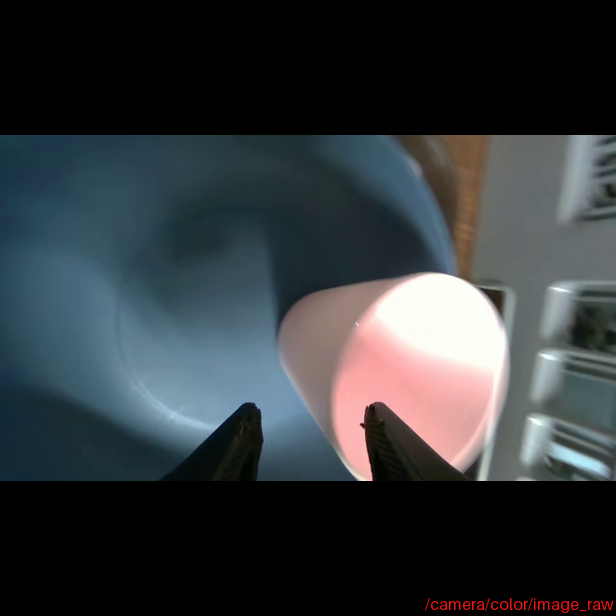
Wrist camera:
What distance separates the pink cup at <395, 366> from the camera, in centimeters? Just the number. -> 15.1
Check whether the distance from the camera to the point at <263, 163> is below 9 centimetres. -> No
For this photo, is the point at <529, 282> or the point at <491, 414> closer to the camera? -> point at <491, 414>
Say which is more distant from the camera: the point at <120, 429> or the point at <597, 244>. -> point at <597, 244>
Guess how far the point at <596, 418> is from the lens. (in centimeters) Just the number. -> 16.5
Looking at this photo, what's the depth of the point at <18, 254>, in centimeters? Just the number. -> 10.7
